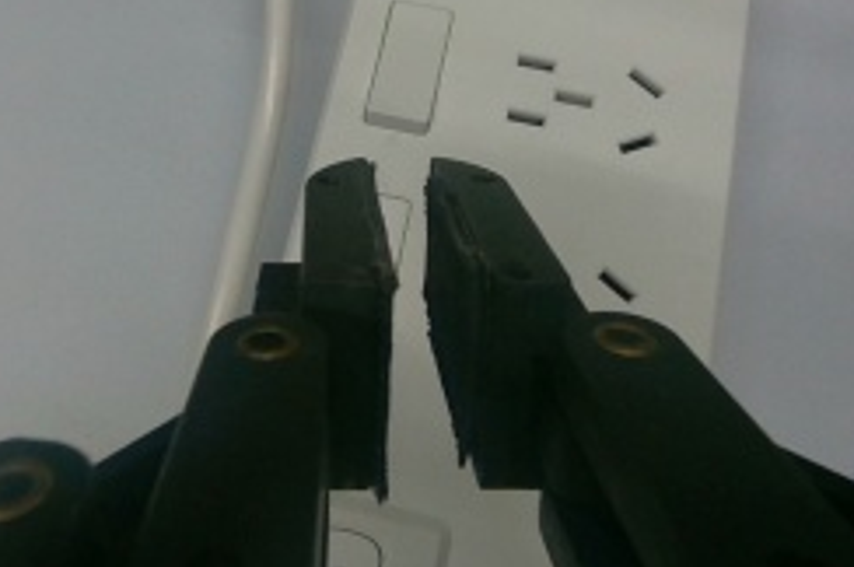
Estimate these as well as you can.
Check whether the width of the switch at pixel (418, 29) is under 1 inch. Yes.
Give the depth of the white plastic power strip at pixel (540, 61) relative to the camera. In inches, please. 6.4 inches.
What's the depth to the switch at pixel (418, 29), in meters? Roughly 0.165 meters.
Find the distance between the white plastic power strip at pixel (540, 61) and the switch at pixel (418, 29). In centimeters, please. About 2.7 centimeters.
